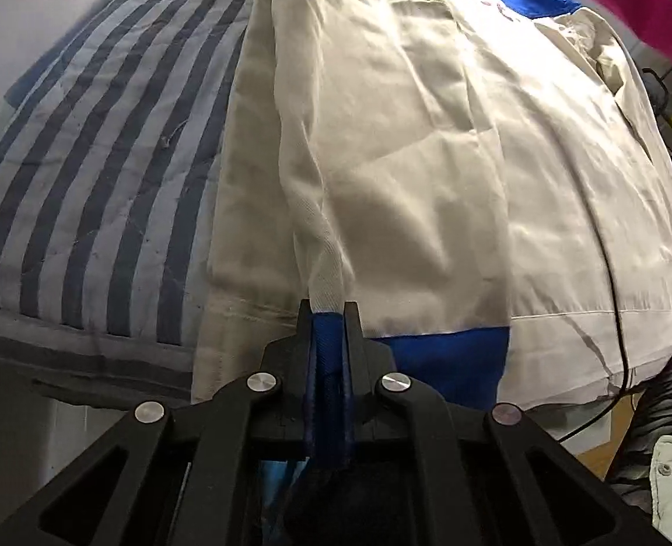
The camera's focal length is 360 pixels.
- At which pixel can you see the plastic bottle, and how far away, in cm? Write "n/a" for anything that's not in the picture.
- n/a
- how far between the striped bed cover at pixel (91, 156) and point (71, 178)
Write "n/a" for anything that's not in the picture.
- The distance is about 1.6 centimeters.
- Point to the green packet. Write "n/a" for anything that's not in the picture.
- n/a
